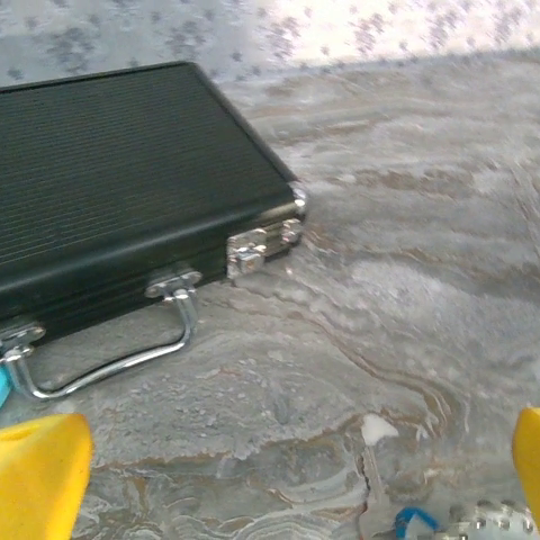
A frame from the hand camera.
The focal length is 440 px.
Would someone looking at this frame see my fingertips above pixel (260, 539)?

Yes.

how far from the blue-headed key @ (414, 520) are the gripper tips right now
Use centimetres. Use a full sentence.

Distance from the claw tips to the blue-headed key @ (414, 520) is estimated at 17 cm.

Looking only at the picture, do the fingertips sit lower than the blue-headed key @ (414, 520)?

No.

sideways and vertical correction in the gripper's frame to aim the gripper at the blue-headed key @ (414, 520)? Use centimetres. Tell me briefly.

Shift 6 cm right and 14 cm down.

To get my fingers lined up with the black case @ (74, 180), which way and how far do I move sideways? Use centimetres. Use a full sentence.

The lateral offset of the black case @ (74, 180) from the gripper fingertips is 14 cm left.

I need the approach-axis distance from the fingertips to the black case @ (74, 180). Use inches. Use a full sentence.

Moving straight along its axis, the tool tip reaches the level of the black case @ (74, 180) after 8 in.

